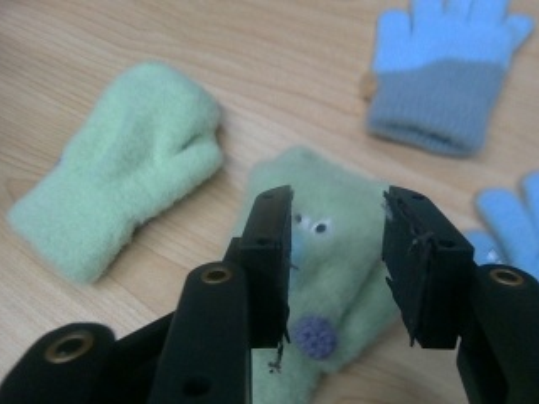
The green mitten seen at (140, 155) — how long is it?
105 millimeters
Check which of the blue glove seen at (450, 41) and the green mitten seen at (140, 155) is farther from the camera.
the blue glove
In this picture, how far from the camera is the face-patterned mitten seen at (344, 308)?
125 millimeters
